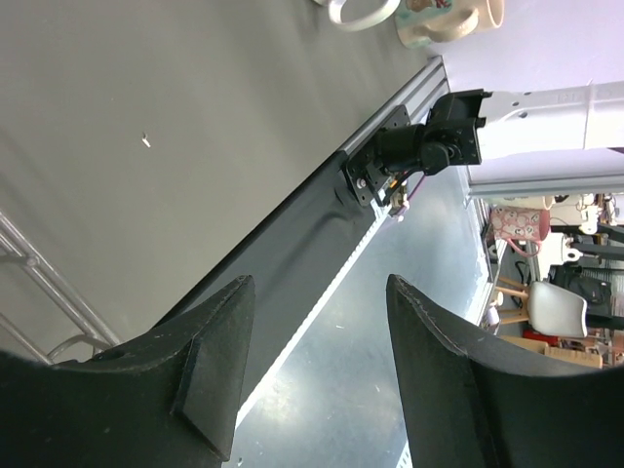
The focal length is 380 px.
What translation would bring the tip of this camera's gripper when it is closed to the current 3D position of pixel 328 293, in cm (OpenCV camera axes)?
(1.2, 5.3, 31.3)

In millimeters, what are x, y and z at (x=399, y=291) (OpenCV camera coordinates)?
(27, 18, 124)

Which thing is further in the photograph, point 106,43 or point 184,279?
point 184,279

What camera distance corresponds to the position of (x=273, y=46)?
1.284ft

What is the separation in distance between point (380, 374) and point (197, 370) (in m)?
0.523

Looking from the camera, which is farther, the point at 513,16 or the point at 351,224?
the point at 513,16

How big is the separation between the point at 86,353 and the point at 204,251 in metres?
0.116

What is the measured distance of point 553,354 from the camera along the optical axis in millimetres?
3451

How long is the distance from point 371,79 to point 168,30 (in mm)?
316

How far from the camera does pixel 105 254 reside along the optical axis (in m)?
0.269

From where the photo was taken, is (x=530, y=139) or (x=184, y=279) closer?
(x=184, y=279)

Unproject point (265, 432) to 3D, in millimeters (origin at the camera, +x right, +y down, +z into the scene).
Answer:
(-52, 201, 385)

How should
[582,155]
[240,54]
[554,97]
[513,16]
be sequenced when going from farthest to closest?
[582,155], [513,16], [554,97], [240,54]

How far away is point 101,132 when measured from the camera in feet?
0.872

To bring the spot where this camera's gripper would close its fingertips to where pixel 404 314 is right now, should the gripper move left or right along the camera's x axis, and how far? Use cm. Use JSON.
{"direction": "right", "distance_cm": 2.5}

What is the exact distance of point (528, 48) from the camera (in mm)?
644

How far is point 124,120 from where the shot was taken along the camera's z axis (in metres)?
0.278

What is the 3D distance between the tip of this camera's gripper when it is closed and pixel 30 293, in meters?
0.200

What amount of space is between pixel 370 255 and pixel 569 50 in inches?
18.90

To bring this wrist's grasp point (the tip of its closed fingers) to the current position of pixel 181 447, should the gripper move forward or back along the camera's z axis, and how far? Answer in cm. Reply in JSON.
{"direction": "back", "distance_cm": 7.4}

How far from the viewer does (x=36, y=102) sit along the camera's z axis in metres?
0.236

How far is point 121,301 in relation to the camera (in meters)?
0.278

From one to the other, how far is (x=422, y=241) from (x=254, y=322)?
392mm

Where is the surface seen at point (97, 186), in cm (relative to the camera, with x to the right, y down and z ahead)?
(-15.4, -3.4, 26.4)

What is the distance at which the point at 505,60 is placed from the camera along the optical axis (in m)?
0.676

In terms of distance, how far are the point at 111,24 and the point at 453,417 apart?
32.1 centimetres

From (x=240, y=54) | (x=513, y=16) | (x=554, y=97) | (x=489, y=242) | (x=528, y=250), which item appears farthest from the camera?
(x=528, y=250)
